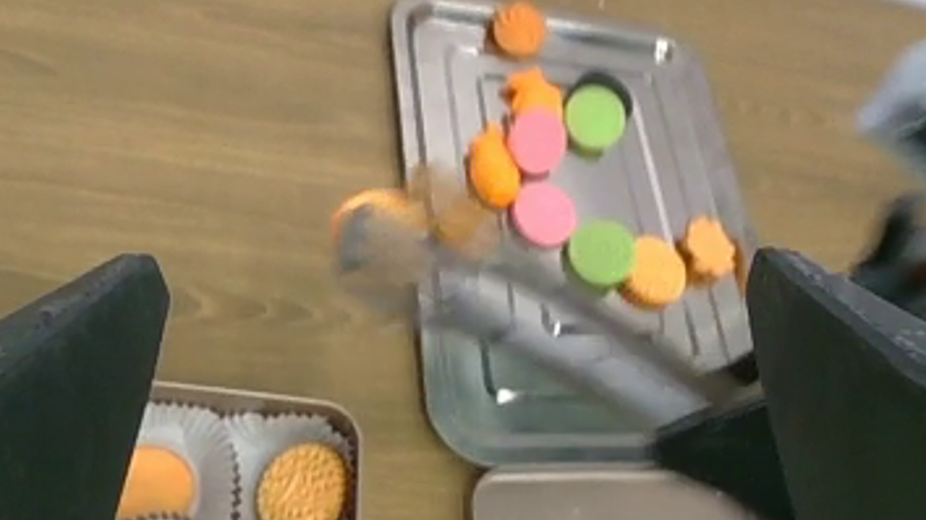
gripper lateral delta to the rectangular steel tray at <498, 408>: Right by 2.2 centimeters.
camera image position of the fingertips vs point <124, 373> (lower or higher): Higher.
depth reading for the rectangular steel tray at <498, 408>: 58.0 centimeters.
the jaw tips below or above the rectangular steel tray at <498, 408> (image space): Above.
